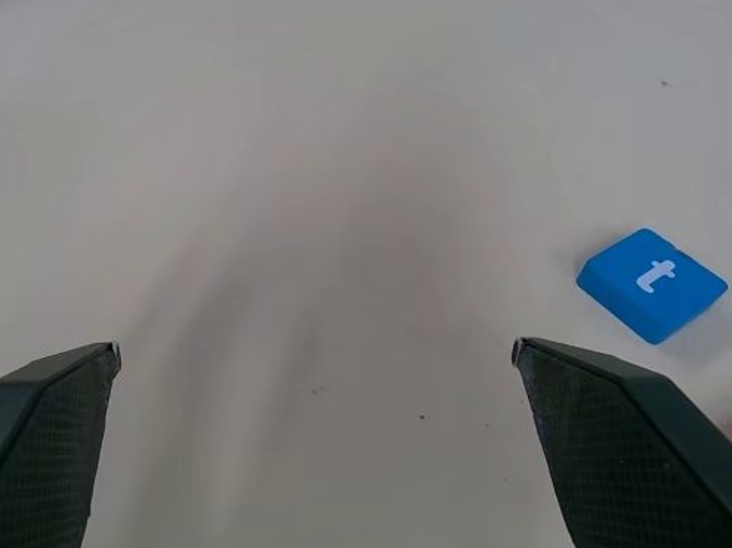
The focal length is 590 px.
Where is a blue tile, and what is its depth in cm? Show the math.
Location: (649, 284)
Edge pixels: (607, 248), (694, 317)
Apparent span = √((694 - 607)² + (317 - 248)²) = 111 px
True span ≈ 3.2 cm
Depth = focal length · true span / apparent span = 590 · 3.2 / 111 = 17.0 cm
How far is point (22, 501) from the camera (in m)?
0.066
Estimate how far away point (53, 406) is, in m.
0.074
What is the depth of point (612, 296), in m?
0.179
